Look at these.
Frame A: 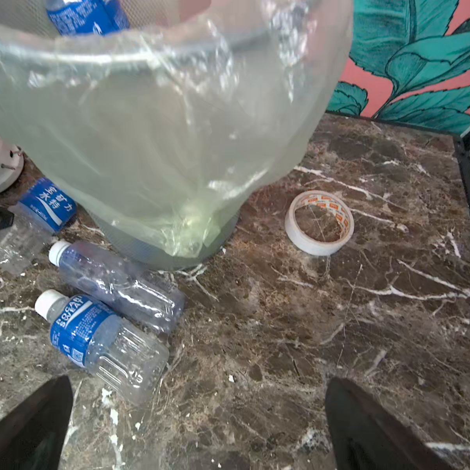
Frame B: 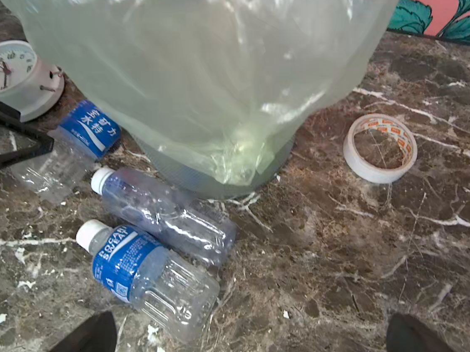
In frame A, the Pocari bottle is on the left.
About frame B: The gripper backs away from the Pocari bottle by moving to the right.
